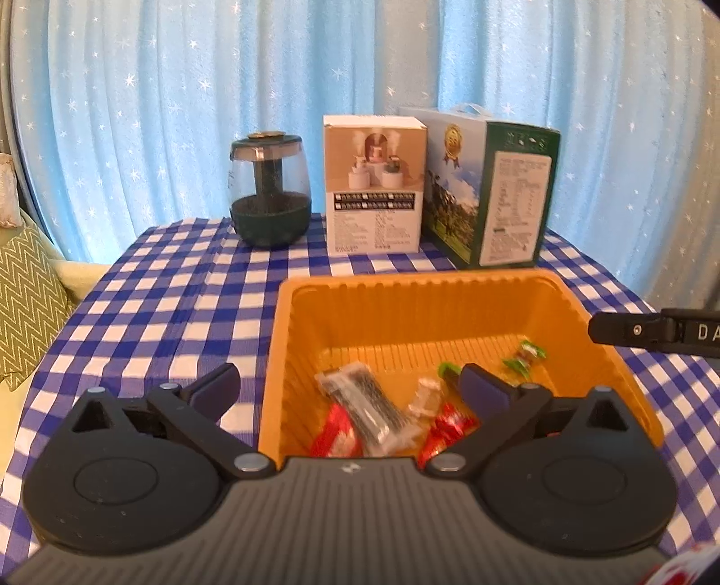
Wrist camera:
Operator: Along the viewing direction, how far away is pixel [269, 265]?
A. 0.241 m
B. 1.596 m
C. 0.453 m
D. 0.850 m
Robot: C. 0.453 m
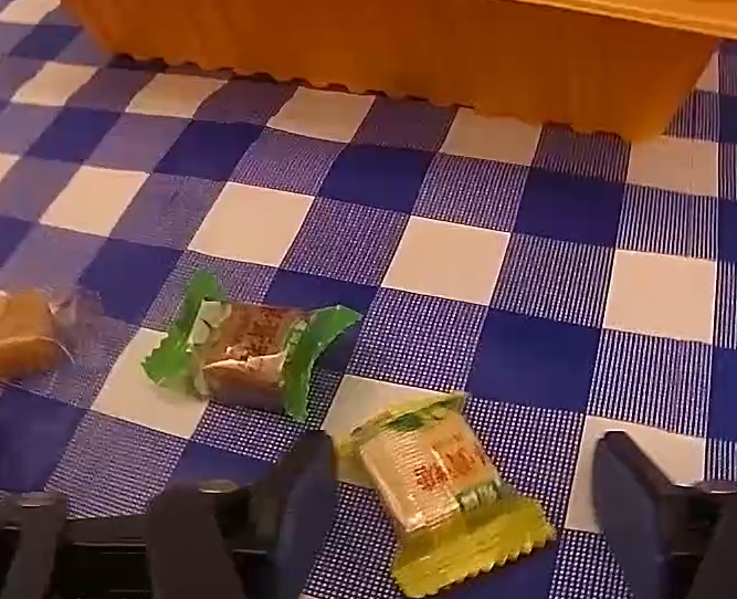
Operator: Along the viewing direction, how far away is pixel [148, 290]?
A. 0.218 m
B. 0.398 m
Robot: A. 0.218 m
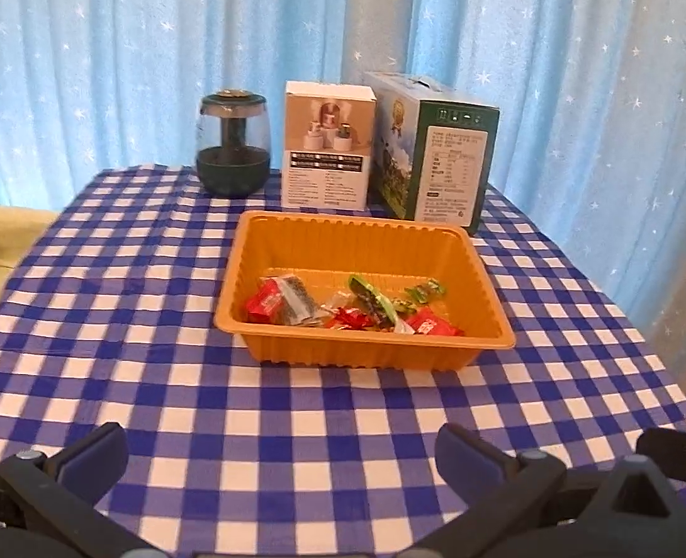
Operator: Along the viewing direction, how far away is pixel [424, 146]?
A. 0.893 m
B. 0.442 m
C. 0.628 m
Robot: C. 0.628 m
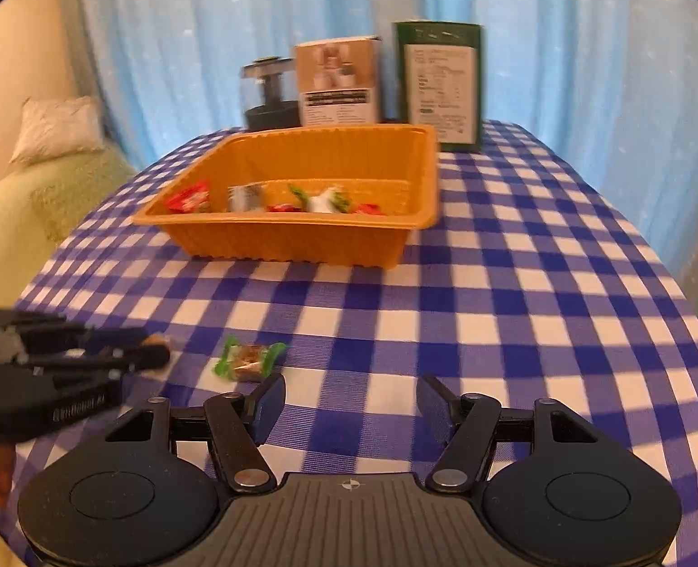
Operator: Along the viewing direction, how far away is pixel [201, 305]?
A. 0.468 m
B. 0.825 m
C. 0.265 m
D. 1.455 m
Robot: C. 0.265 m
